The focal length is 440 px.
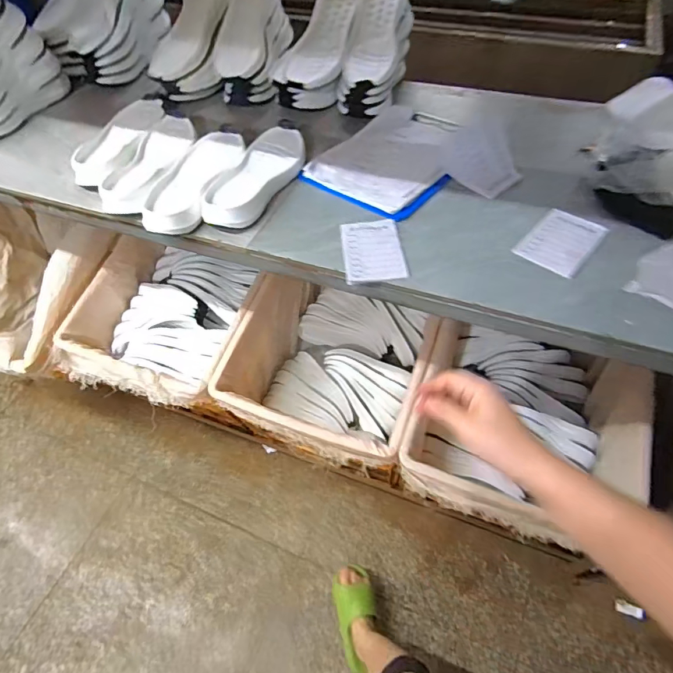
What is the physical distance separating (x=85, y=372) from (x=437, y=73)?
56.87 inches

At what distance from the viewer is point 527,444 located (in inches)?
14.60

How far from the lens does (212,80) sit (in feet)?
3.12

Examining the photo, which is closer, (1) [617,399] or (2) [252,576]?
(1) [617,399]

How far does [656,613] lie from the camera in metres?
0.32

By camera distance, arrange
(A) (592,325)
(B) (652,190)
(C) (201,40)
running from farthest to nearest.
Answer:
1. (C) (201,40)
2. (B) (652,190)
3. (A) (592,325)

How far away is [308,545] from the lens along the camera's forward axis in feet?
4.27

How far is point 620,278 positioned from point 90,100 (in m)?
1.15

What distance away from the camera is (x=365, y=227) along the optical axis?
2.238 ft

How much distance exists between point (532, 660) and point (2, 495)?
1.68m

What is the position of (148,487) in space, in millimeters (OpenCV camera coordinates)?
(-621, 498, 1462)

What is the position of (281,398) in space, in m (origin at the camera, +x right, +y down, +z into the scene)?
(-0.167, 0.189, 1.347)

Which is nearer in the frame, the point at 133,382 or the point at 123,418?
the point at 133,382

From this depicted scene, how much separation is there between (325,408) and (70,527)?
90.3cm

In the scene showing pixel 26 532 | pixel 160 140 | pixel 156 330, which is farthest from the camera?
pixel 26 532

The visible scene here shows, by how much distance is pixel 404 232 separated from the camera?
0.68m

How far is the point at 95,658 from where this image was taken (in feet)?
3.84

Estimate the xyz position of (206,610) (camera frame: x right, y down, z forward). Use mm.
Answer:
(-363, 763, 1234)

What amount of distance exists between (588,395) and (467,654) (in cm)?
74.8

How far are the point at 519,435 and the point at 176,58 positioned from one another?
3.407ft

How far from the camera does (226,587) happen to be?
1265mm

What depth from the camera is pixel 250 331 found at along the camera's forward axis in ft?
3.73

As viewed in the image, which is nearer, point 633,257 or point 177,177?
point 633,257
